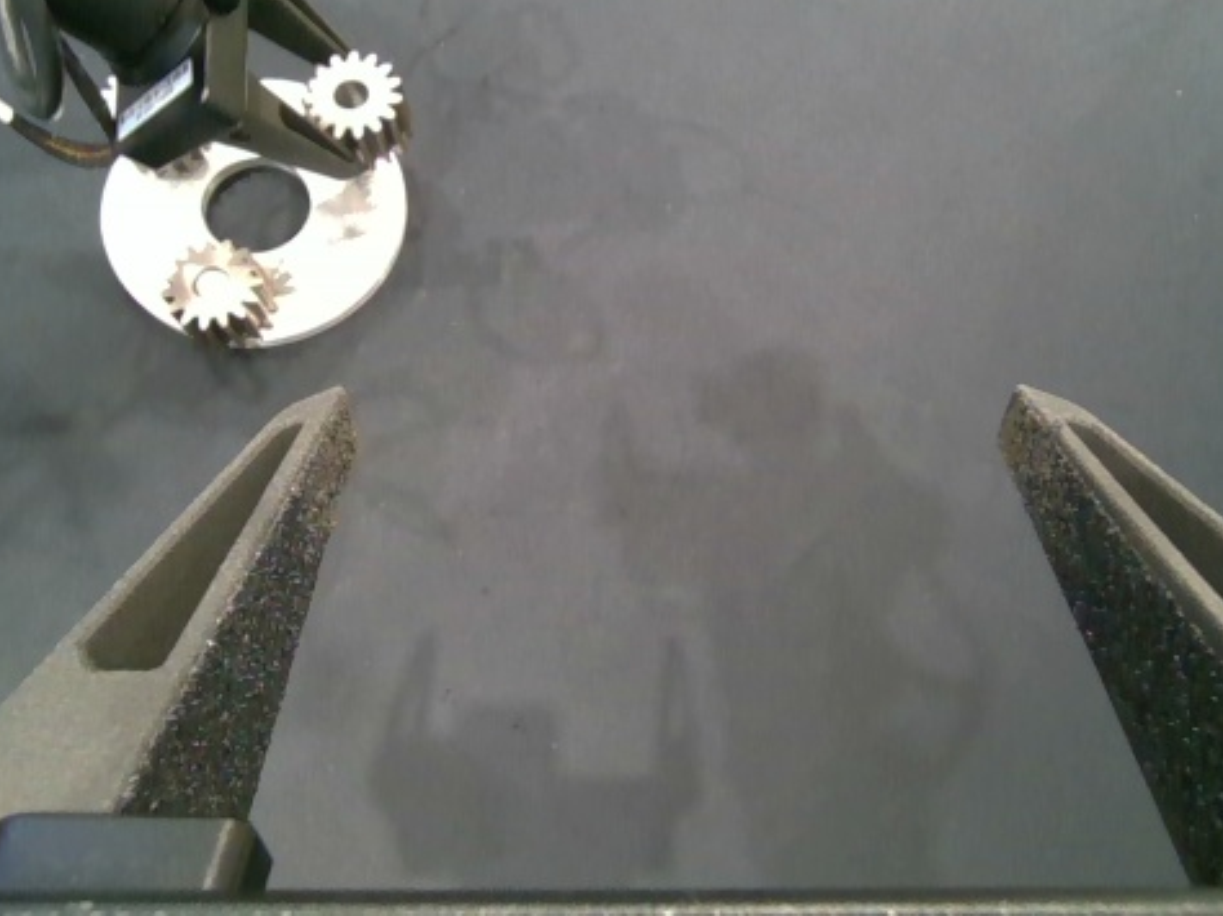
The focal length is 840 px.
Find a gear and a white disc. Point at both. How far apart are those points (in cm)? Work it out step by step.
Gear: pixel (357, 101), depth ~ 36.1 cm
White disc: pixel (339, 256), depth ~ 39.1 cm
Difference in the image plane ~ 6.2 cm
Depth difference = 39.1 - 36.1 = 3.0 cm
Straight-line distance = sqrt(difference in the image plane**2 + depth difference**2) = sqrt(6.2**2 + 3.0**2) = 6.9 cm
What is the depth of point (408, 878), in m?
0.335
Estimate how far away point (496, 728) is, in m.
0.353
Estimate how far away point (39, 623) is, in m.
0.346
